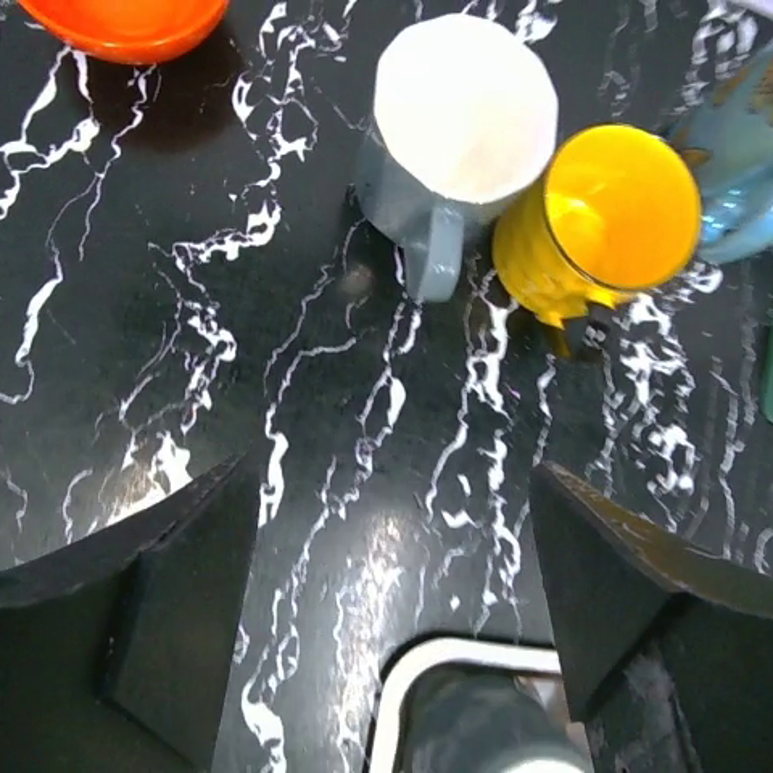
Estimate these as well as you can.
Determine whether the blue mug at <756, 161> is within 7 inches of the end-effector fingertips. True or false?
false
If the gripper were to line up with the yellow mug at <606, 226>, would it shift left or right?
right
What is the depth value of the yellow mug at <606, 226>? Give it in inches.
~15 inches
